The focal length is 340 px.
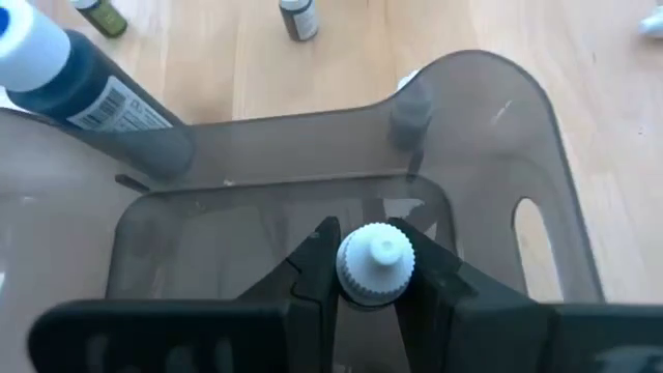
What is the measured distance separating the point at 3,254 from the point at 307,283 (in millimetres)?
142

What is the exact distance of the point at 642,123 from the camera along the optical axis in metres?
0.161

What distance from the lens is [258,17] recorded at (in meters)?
0.215

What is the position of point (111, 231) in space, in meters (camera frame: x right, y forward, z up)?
(-0.119, 0.180, -0.024)

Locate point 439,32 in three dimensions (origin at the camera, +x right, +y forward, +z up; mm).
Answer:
(62, 192, 89)

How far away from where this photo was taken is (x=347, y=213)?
16.7 cm

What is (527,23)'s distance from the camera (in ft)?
0.610

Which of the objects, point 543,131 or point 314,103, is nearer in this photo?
point 543,131

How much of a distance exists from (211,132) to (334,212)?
0.069m

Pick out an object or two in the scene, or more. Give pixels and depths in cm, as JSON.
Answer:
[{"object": "white ribbed cap", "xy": [375, 261], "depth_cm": 7.2}]

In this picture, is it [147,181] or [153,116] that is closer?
[153,116]

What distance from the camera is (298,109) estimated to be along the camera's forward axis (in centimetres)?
19.0

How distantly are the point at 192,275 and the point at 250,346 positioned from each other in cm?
15.0

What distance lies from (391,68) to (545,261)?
0.409 feet

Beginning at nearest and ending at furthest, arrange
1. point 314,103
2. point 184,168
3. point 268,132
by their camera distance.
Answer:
1. point 268,132
2. point 184,168
3. point 314,103

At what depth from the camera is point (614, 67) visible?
171 millimetres

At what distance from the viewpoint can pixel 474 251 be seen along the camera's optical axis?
0.504 feet

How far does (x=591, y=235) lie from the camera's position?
15.0cm
